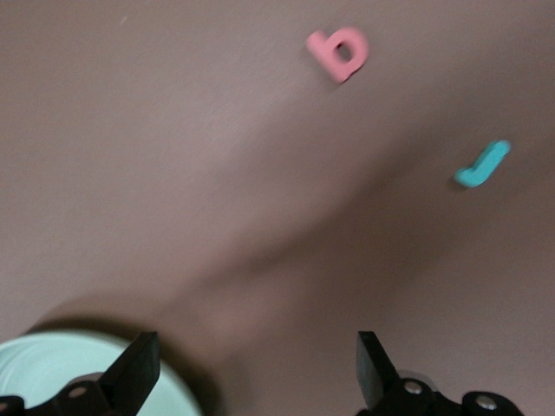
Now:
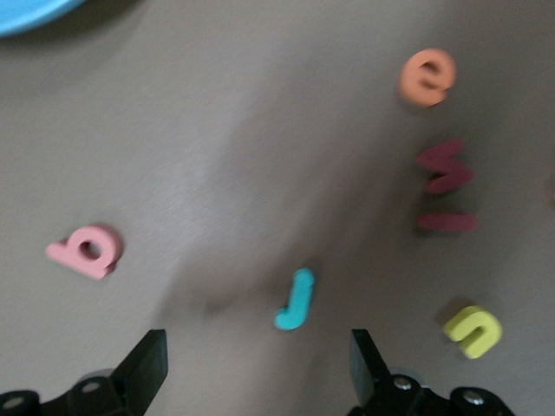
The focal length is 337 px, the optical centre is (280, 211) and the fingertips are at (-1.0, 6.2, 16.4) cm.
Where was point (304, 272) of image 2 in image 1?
[503, 143]
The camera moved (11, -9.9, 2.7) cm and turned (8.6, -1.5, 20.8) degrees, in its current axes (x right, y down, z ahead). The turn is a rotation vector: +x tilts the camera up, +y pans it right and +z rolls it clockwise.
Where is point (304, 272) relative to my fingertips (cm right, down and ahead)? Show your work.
In image 1: (503, 143)
Lens distortion: small
Without the rotation = (503, 143) rotated by (-8.6, 1.5, -20.8) degrees = (478, 118)
Disparity in x = 478 - 304 = 174 px
Pixels from centre = 478 - 280 = 198 px
Depth = (focal length * move right - pixels from centre * move ahead) / disparity = (337 * 11 - 198 * 2.7) / 174 = (3707 - 534.6) / 174 = 3172.4 / 174 = 18.2 cm
Right of the camera = (x - centre x) * depth / focal length = (304 - 280) * 18.2 / 337 = 1.3 cm
Down from the camera = (y - centre y) * depth / focal length = (272 - 211) * 18.2 / 337 = 3.3 cm
Offset = (right, down, depth) - fingertips = (1.3, 3.3, 18.2) - (-1.0, 6.2, 16.4) = (2.3, -2.9, 1.8) cm
Between the fingers? no
